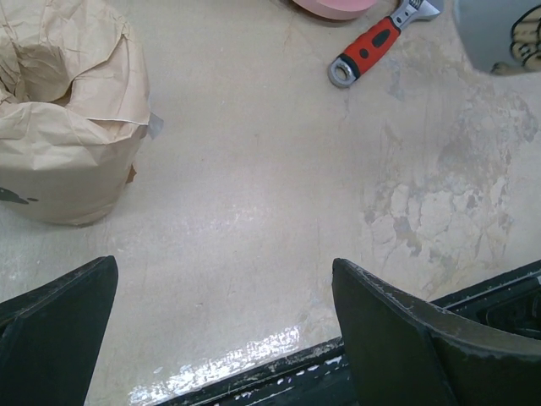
- the depth at point (4, 342)?
A) 7.1 cm
B) 15.0 cm
- A)
- the depth at point (407, 320)?
A) 14.0 cm
B) 8.7 cm
- B)
- the depth at point (92, 131)?
A) 79.2 cm
B) 16.4 cm
C) 36.1 cm
- B)
- the depth at point (407, 348)?
A) 8.6 cm
B) 4.1 cm
- A)
- the depth at point (297, 281)?
A) 34.4 cm
B) 60.6 cm
C) 106.9 cm
- A)
- the depth at point (105, 211)?
A) 12.4 cm
B) 26.0 cm
- B)
- How much distance separates the camera from point (148, 375)?
A) 13.5 cm
B) 26.9 cm
- B)
